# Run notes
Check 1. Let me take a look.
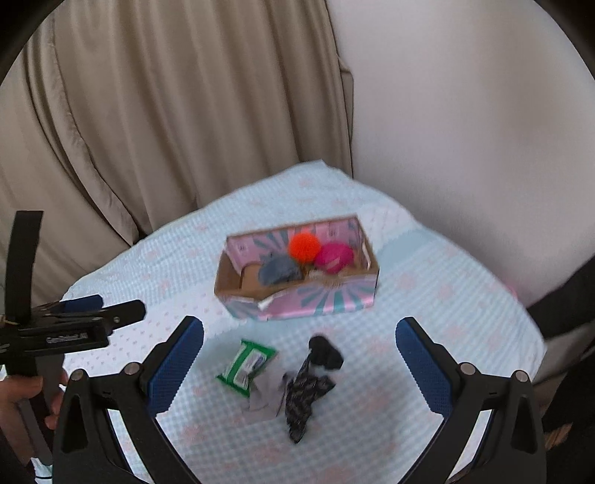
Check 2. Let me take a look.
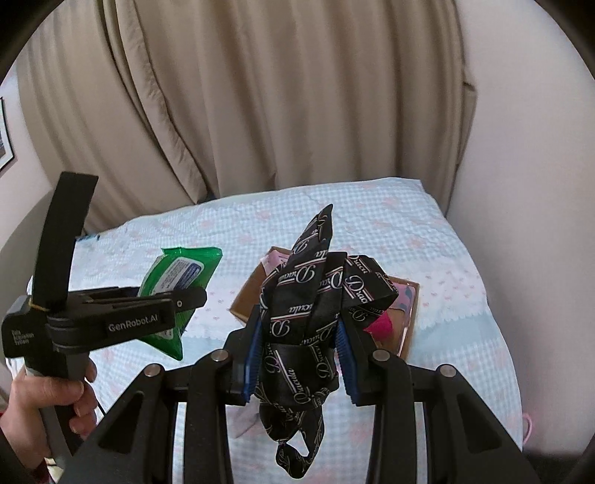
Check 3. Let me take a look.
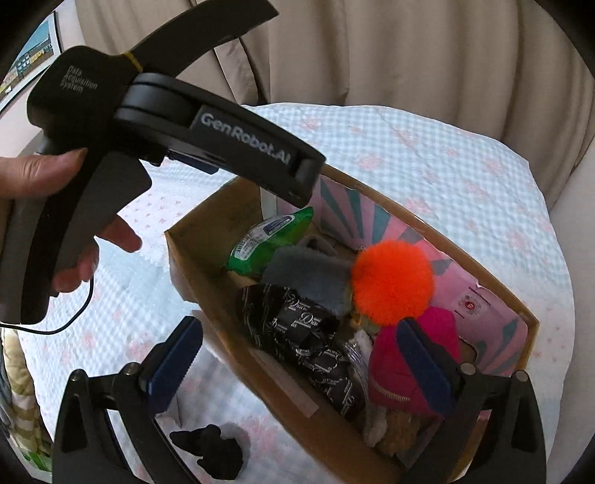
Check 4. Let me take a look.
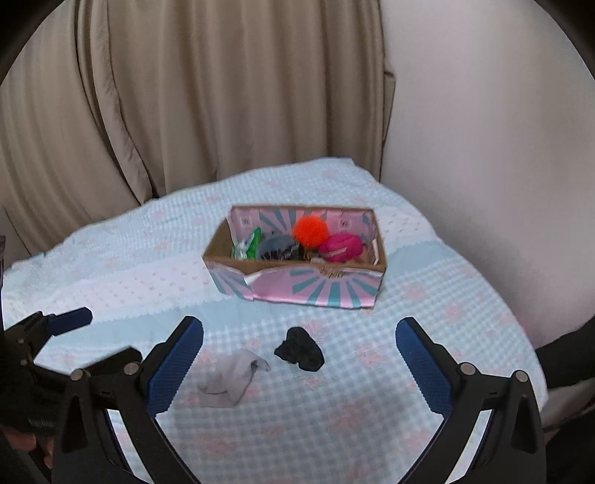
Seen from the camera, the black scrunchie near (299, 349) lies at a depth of 31.7 cm.
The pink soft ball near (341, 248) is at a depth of 39.8 cm.
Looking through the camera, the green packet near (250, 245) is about 46.6 cm away.
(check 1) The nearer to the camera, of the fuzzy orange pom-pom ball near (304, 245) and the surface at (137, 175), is the fuzzy orange pom-pom ball near (304, 245).
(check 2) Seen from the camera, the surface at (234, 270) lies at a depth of 59.9 cm.
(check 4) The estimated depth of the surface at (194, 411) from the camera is 26.7 cm.
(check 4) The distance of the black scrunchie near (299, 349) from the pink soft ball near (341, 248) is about 18.6 cm.
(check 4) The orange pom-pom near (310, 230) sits 44.8 cm from the camera.
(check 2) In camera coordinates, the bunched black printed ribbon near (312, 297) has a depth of 10.0 cm.
